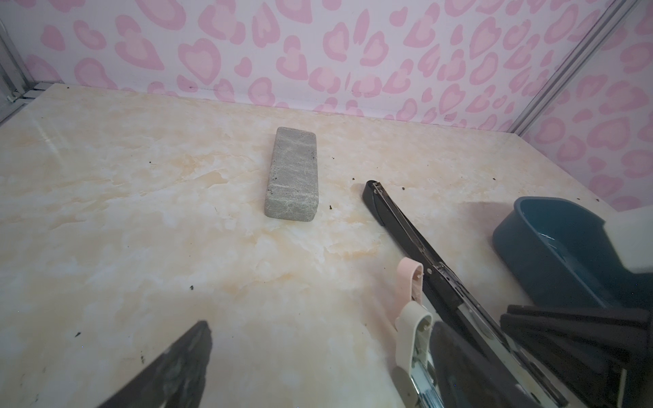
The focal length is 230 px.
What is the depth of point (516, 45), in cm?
55.3
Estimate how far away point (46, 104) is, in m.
0.347
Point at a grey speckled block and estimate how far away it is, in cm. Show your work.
Location: (291, 197)
Edge pixels: (270, 171), (317, 178)
Size in the image = √((317 − 270)² + (178 − 171)²) = 48 px
Actual size ≈ 6.3 cm
Depth = focal length × actual size ÷ size in the image = 230 × 6.3 ÷ 48 = 30.2 cm
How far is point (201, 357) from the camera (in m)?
0.087
